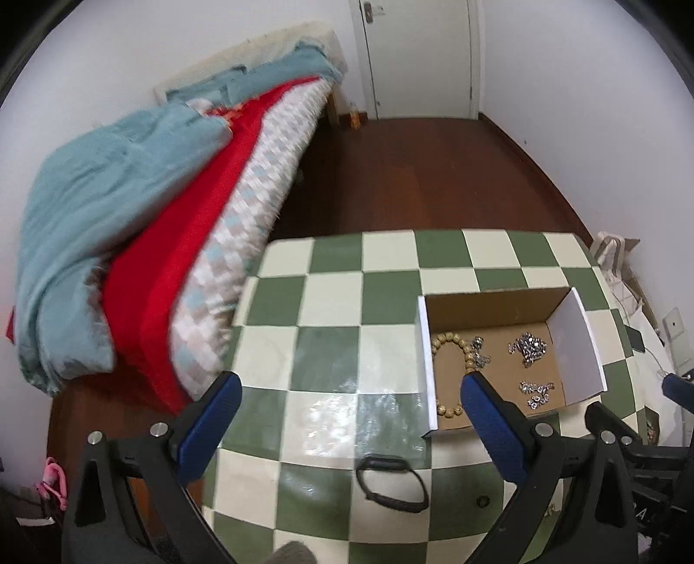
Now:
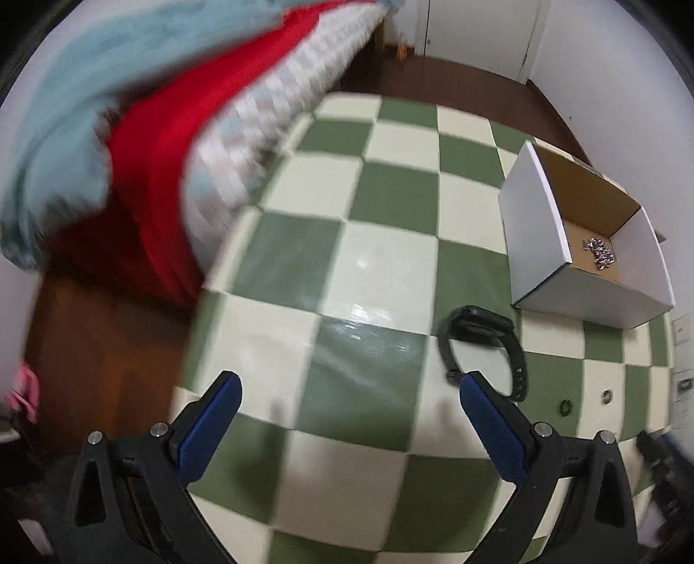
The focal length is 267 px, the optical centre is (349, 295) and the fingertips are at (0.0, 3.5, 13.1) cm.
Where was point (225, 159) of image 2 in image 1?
[197, 333]
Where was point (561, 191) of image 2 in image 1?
[472, 313]
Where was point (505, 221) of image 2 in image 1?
[417, 361]
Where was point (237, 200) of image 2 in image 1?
[214, 366]
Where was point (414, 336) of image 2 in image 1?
[343, 470]
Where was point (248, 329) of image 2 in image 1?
[237, 471]
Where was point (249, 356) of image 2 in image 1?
[241, 487]
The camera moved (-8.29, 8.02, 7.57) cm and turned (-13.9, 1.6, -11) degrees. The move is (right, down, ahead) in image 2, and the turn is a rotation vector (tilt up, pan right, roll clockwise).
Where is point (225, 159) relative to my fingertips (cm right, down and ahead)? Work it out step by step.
In image 1: (197, 333)
Lens distortion: too large to triangulate
Depth: about 23.6 cm
Right of the camera: about -13.3 cm
Down from the camera: about -14.5 cm
Offset = (right, down, depth) - fingertips = (-13.3, -14.5, 23.6) - (0.0, 3.5, 13.1) = (-13.3, -18.0, 10.5) cm
Would the fingertips close on that exact spot? no
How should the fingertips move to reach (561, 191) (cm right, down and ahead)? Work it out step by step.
In image 1: (472, 313)
Lens distortion: too large to triangulate
Depth: about 18.2 cm
Right of the camera: about 20.4 cm
Down from the camera: about -10.1 cm
Offset = (right, down, depth) - fingertips = (20.4, -10.1, 18.2) - (0.0, 3.5, 13.1) = (20.4, -13.6, 5.1) cm
Would the fingertips close on that exact spot? no
